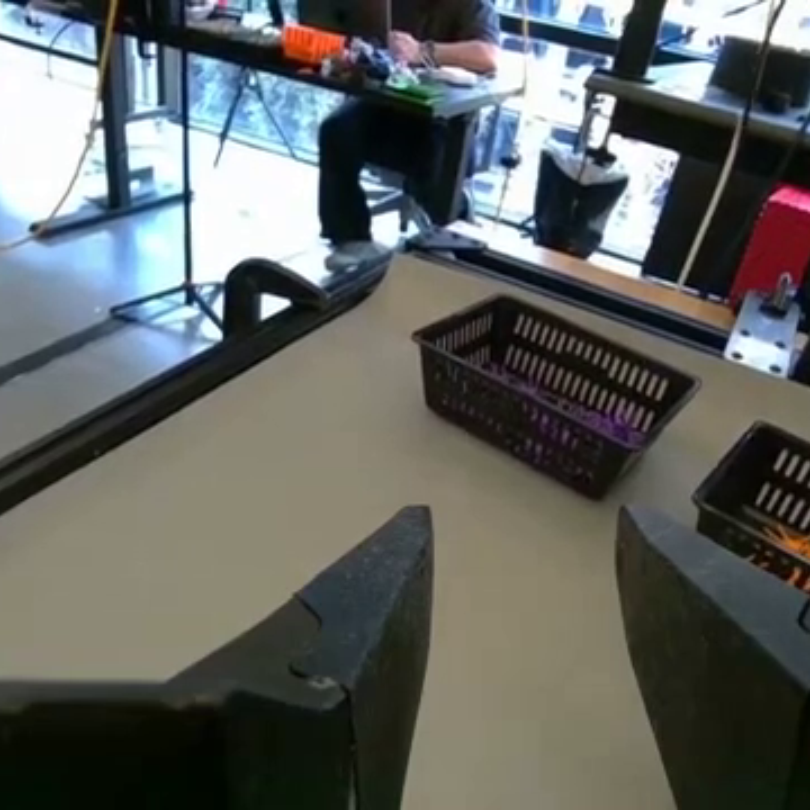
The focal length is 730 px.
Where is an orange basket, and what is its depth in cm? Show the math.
Position in the image: (311, 43)
Endpoints: (284, 40), (337, 51)
Size in the image = √((337 - 284)² + (51 - 40)²) = 54 px
True size ≈ 14.3 cm
Distance from the camera = focal length × true size / size in the image = 730 × 14.3 / 54 = 193.3 cm
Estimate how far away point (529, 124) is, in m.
2.58
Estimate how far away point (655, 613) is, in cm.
8.8
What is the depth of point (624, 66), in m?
0.97
